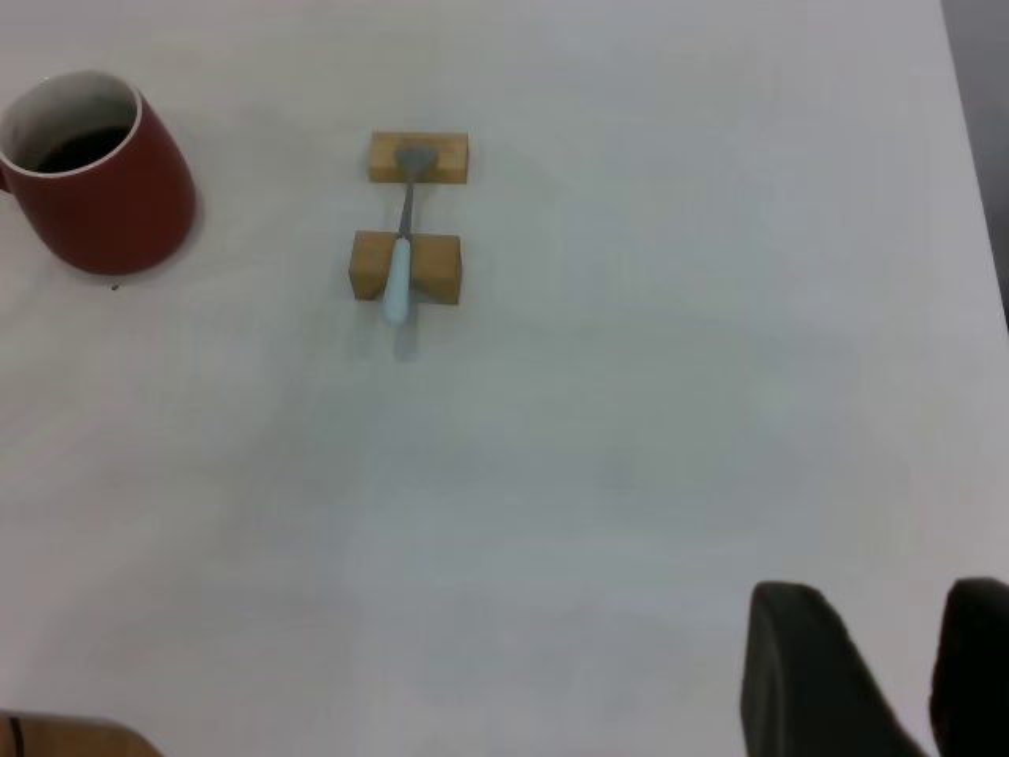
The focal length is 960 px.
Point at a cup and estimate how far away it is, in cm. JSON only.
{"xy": [98, 174], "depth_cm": 50.3}
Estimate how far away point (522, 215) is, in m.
0.587
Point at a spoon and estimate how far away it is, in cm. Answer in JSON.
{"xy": [401, 261], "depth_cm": 53.3}
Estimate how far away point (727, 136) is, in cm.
61.7
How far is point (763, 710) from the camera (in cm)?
9.3
